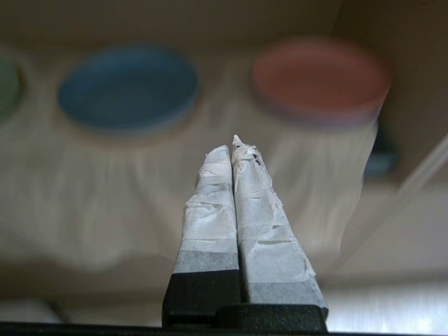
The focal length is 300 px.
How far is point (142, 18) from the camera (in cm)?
54.1
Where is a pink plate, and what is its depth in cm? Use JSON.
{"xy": [319, 78], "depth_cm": 47.5}
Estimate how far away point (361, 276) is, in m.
0.715
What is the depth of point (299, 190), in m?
0.413
